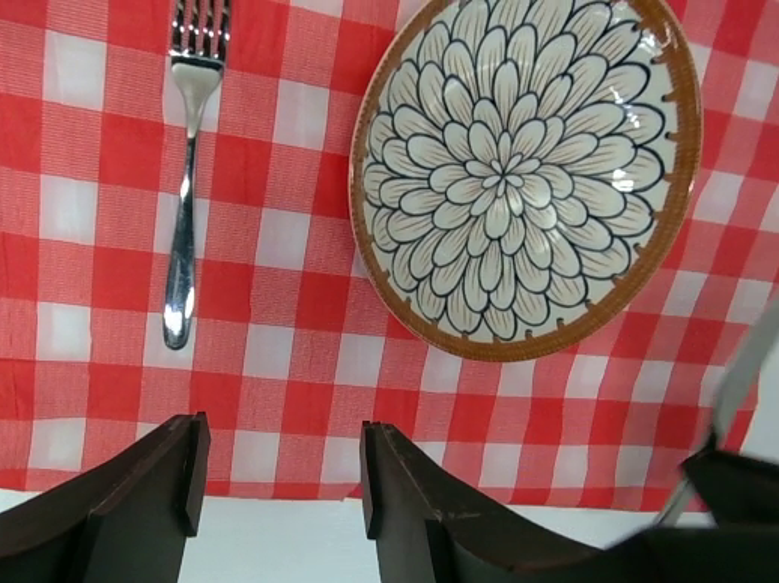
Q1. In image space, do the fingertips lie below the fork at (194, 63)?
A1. Yes.

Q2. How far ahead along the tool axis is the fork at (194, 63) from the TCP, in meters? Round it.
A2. 0.21m.

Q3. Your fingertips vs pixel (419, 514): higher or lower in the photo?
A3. Higher.

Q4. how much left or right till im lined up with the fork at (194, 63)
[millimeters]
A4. Left: 48mm.

